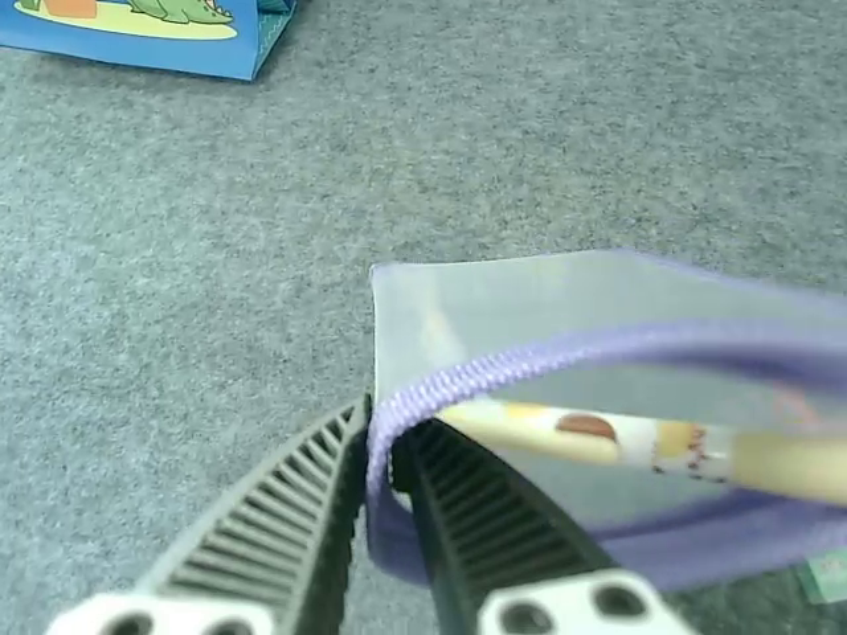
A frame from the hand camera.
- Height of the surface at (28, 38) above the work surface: 2.2 cm.
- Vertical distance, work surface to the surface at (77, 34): 2.4 cm.
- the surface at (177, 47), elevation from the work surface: 1.9 cm.
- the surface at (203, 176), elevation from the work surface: 0.0 cm.
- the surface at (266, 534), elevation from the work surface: 17.7 cm.
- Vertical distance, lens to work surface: 27.2 cm.
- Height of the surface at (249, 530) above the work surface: 17.7 cm.
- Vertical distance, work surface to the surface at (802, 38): 0.0 cm.
